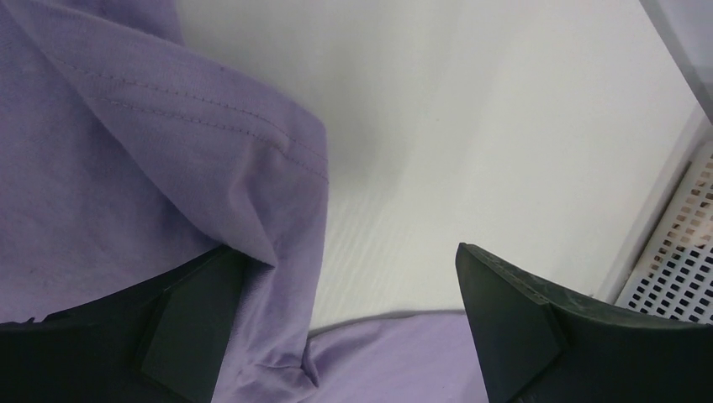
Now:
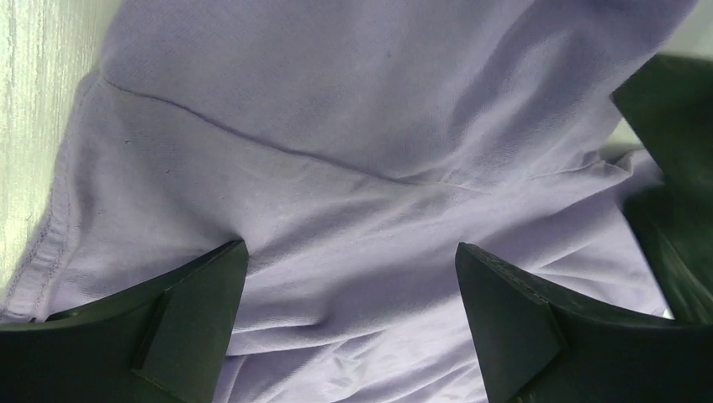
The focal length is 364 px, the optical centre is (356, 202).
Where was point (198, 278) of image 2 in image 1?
on the gripper
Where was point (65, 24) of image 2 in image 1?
out of view
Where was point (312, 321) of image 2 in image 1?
out of view
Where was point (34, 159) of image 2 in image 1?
out of view
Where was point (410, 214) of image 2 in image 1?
out of view
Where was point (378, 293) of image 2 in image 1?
out of view
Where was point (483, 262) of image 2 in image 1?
on the gripper
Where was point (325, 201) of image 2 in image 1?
out of view
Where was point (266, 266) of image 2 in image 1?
out of view
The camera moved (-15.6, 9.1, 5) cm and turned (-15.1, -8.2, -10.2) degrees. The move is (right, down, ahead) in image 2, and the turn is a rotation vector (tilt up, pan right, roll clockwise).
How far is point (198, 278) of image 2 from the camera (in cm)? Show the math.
In image 1: it moves with the camera, so can't triangulate
Depth ≈ 10.3 cm
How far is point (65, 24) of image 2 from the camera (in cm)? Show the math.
In image 1: out of view, so can't triangulate
Depth ≈ 8.4 cm
